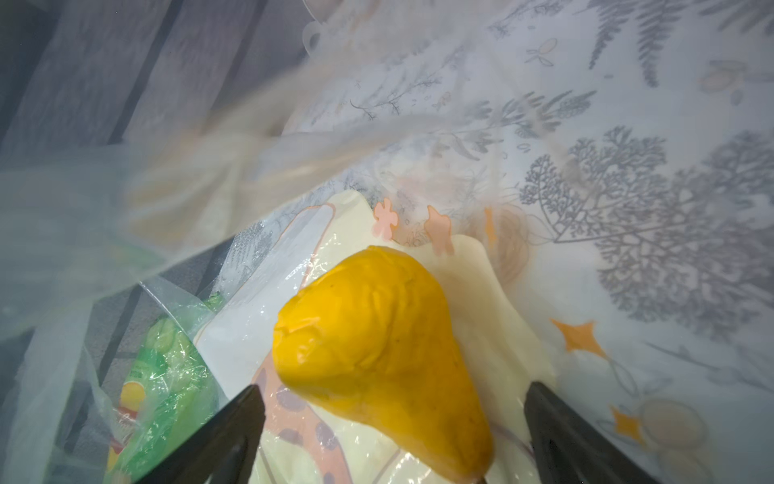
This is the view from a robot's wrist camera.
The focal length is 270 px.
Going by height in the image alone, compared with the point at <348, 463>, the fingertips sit higher.
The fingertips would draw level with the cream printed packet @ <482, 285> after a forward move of 4.0 cm.
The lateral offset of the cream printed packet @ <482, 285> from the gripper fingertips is 4.1 cm right.
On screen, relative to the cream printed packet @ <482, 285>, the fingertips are lower.
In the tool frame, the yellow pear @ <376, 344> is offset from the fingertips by 0.5 cm left, 2.6 cm up and 0.2 cm back.
